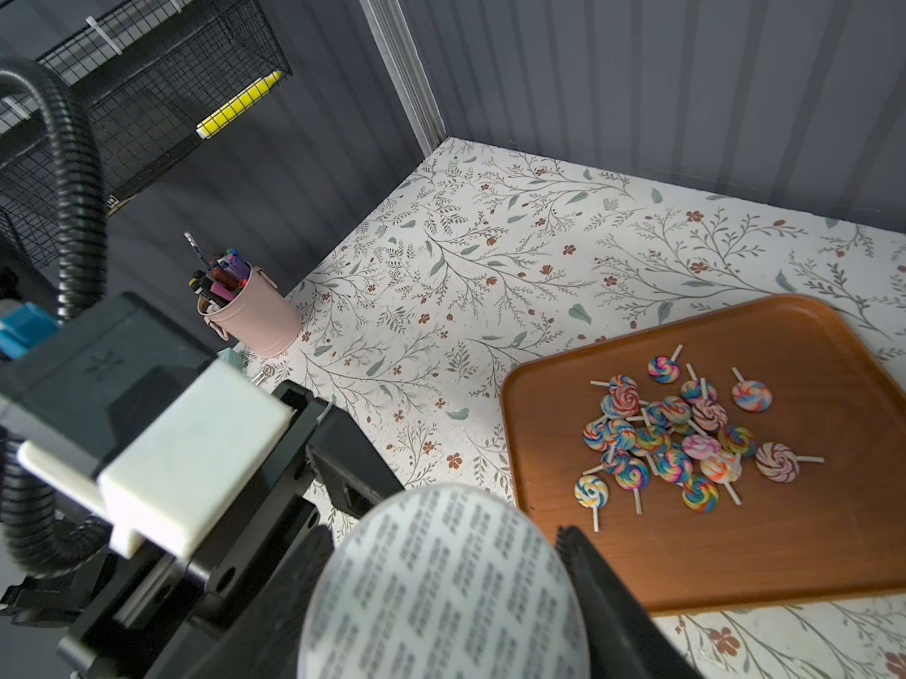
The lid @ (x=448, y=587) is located 30 mm from the end effector's fingertips.
